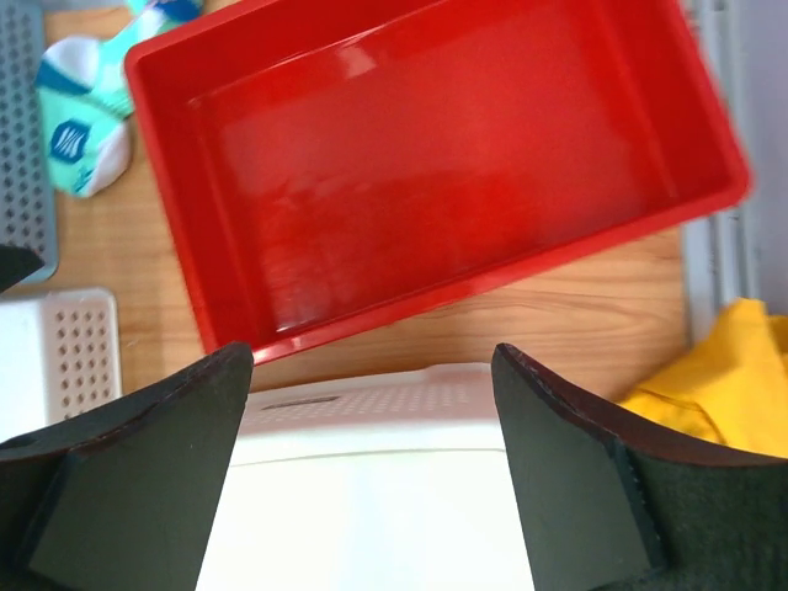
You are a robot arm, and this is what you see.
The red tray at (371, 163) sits 0.34 meters from the gripper's fingertips.
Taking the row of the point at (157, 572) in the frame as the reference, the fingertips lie above it.
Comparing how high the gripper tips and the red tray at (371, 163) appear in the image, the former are lower.
